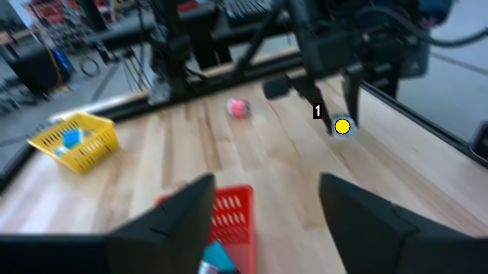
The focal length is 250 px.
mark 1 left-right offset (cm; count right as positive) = +12.0
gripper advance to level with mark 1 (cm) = 22.5
